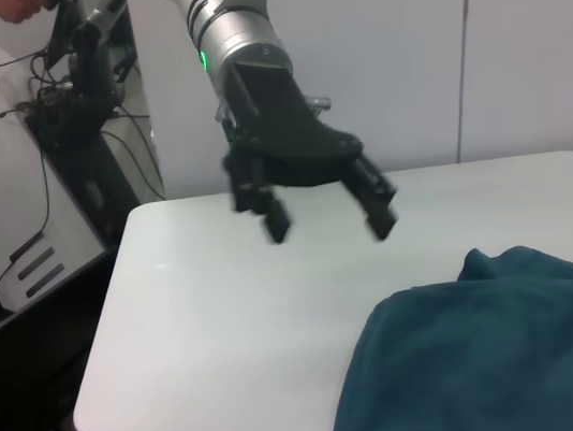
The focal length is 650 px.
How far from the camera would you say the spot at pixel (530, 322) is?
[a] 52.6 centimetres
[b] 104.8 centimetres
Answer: a
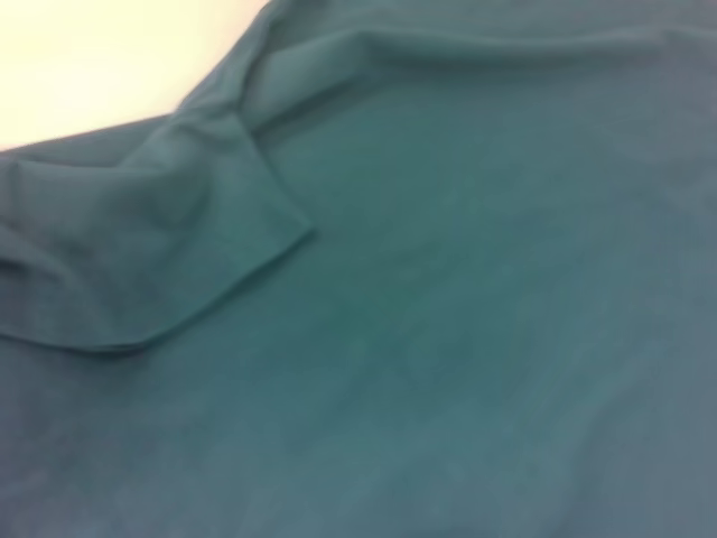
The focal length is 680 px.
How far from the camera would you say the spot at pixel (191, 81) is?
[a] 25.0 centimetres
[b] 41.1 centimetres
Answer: b
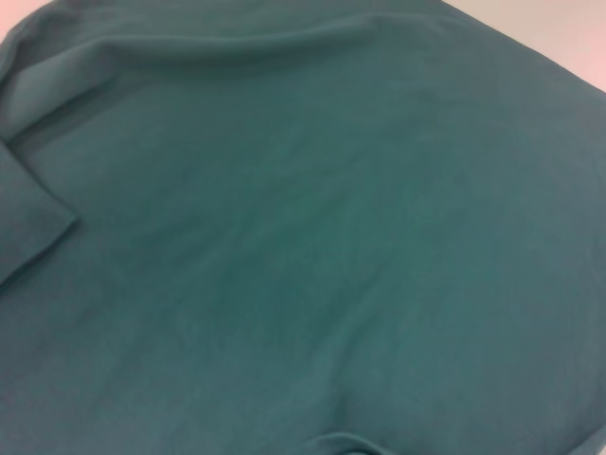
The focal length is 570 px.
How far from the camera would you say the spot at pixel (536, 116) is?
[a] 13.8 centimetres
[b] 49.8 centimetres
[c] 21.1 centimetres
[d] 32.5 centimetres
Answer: b
